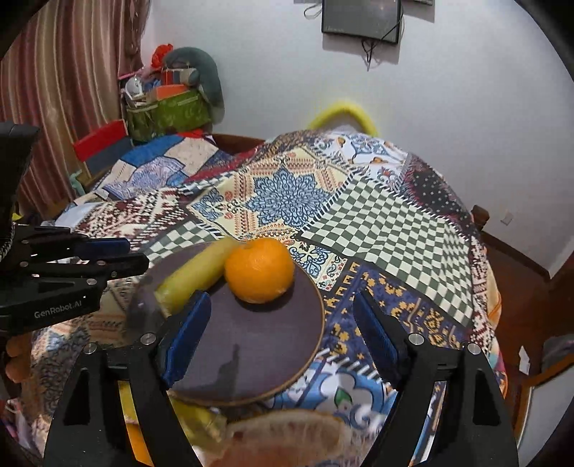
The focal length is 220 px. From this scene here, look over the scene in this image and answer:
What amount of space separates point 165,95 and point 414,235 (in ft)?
4.840

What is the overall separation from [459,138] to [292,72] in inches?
39.72

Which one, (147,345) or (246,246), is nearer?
(147,345)

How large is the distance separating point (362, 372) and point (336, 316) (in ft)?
0.196

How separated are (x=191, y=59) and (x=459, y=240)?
1.633m

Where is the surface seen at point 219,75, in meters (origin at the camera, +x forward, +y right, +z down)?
(1.181, -0.420, -1.111)

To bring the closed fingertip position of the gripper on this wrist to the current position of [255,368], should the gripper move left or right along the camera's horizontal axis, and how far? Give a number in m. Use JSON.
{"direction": "left", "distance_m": 0.021}

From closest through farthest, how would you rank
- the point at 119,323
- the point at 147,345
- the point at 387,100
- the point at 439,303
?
the point at 147,345
the point at 119,323
the point at 439,303
the point at 387,100

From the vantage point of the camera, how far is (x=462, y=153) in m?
0.854

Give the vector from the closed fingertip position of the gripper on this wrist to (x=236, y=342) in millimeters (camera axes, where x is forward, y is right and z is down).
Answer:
(47, -40, 55)

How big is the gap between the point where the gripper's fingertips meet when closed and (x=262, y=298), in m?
0.062

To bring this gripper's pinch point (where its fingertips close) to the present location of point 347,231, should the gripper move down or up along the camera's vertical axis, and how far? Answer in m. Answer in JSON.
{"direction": "up", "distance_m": 0.045}

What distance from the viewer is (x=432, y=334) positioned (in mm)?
173

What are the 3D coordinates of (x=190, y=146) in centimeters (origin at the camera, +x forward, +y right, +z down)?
(80.9, -37.2, -38.2)

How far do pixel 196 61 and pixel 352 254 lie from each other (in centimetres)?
152.4

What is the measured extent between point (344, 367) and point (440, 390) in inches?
4.49

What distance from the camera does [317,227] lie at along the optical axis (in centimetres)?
29.6

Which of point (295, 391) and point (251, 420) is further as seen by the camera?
point (295, 391)

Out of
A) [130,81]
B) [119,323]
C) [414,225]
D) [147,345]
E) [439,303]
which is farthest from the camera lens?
[130,81]

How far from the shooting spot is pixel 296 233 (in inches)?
11.39

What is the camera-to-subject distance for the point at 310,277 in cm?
22.2

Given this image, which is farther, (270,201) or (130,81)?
(130,81)

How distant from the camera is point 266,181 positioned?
364mm

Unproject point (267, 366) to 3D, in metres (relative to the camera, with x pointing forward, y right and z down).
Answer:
(0.156, -0.011, 0.102)

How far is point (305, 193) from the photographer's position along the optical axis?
1.167 feet

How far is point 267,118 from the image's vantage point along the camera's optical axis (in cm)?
129.8

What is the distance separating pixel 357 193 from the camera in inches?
13.90
